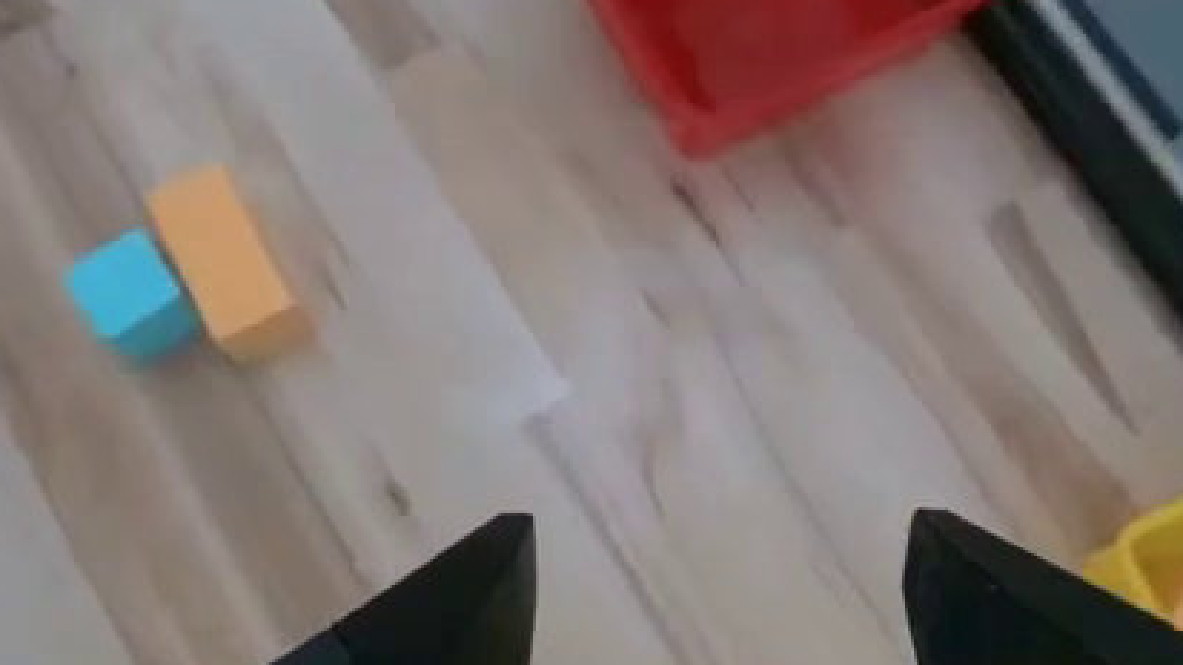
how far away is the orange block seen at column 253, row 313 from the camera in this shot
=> 31.0 cm
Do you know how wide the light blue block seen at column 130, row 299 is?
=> 3.2 cm
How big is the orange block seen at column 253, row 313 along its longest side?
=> 6.8 cm
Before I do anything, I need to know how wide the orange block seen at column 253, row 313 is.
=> 2.9 cm
